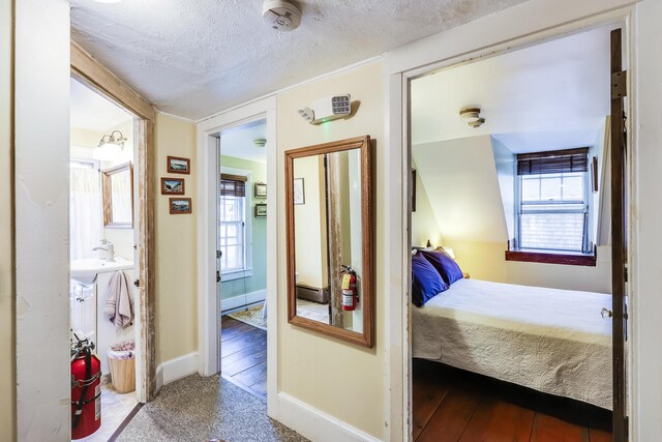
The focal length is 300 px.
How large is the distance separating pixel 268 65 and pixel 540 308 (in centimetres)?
271

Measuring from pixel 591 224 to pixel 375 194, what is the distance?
12.6 feet

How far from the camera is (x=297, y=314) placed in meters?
1.94

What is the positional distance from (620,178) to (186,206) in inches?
107

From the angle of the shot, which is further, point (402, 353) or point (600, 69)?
point (600, 69)

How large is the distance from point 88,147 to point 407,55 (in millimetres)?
3368

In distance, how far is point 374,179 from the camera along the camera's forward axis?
5.29 ft

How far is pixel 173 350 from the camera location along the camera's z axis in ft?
8.25

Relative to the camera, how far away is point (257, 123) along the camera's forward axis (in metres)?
2.25

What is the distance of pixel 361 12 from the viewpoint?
48.0 inches

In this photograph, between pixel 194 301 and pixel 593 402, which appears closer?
pixel 593 402

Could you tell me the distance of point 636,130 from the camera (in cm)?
102

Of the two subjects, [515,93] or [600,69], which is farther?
[515,93]

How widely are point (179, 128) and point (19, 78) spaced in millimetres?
1562

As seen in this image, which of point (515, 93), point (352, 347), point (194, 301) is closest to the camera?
point (352, 347)

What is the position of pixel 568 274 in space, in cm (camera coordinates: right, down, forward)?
(303, 69, 385)

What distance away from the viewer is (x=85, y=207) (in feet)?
10.6

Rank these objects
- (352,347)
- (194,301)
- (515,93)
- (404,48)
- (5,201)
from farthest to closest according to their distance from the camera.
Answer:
(194,301) → (515,93) → (352,347) → (404,48) → (5,201)

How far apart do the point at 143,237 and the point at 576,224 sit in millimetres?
4963

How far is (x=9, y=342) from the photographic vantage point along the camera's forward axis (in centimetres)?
100

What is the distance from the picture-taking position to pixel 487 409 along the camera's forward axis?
2.20 metres

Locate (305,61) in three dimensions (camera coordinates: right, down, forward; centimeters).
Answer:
(-14, -86, 162)

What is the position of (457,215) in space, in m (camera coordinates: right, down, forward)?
(1.81, -0.07, 4.30)
